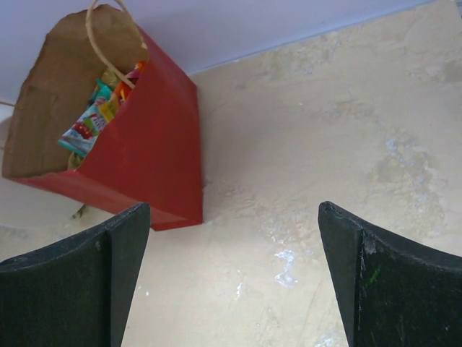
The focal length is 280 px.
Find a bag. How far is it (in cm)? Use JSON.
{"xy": [143, 158], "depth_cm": 38.5}
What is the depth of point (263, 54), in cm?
60.0
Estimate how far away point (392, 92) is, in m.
0.484
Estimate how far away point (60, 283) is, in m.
0.074
